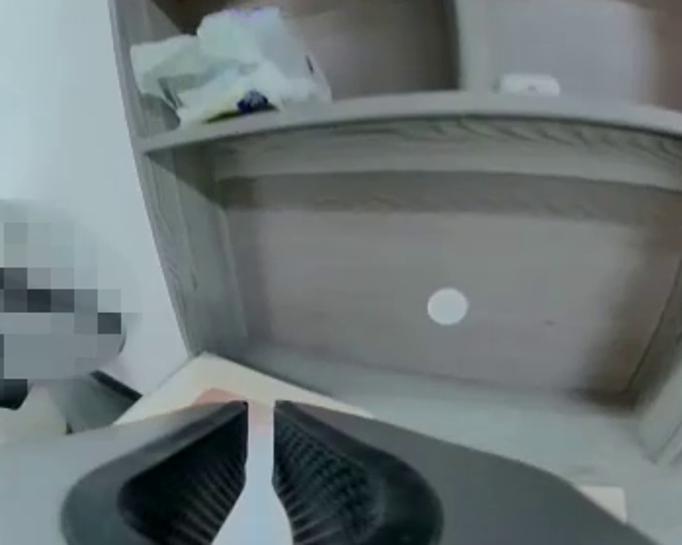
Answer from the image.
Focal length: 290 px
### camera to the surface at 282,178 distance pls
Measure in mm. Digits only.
357

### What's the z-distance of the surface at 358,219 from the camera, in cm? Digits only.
35.9

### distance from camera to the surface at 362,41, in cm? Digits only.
26.7

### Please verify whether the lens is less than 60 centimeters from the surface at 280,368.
Yes.

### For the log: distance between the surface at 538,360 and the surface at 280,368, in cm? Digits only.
36.7

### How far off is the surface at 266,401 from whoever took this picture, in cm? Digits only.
30.8

